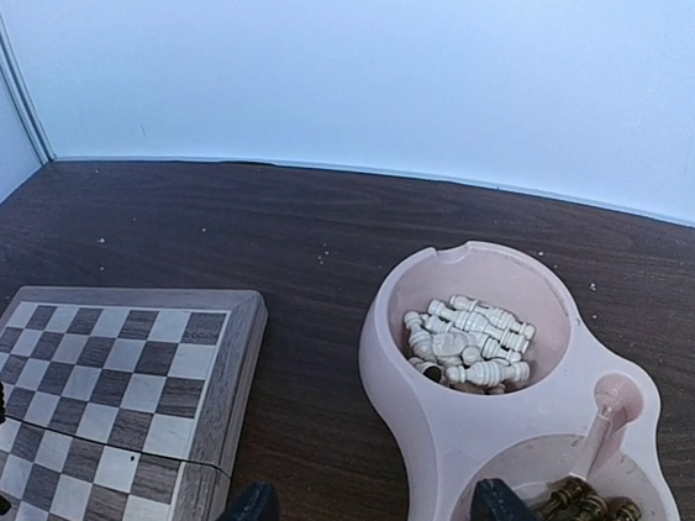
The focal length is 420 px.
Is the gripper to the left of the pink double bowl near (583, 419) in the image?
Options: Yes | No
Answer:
Yes
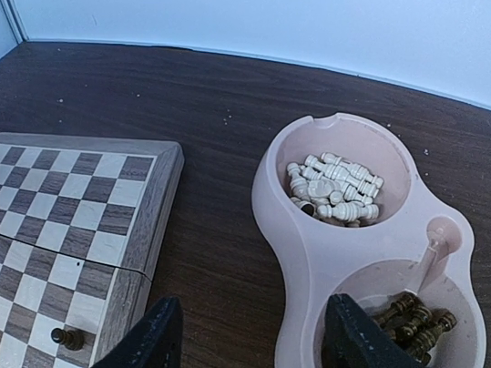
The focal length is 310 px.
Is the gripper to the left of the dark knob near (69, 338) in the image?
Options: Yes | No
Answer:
No
